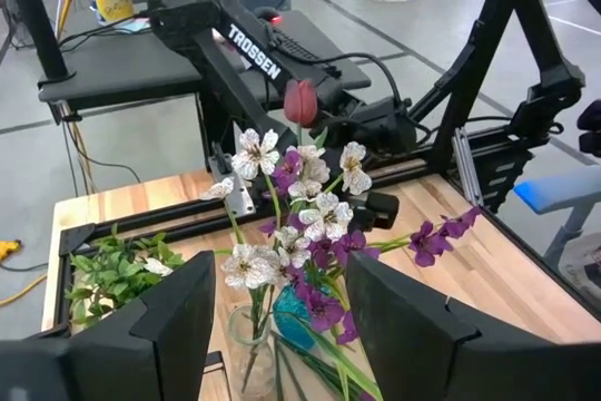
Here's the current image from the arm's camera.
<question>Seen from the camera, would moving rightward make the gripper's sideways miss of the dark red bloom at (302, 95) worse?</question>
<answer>no</answer>
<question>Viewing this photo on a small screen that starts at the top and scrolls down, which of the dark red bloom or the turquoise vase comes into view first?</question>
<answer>the dark red bloom</answer>
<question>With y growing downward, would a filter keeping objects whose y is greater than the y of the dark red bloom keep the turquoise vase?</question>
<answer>yes</answer>
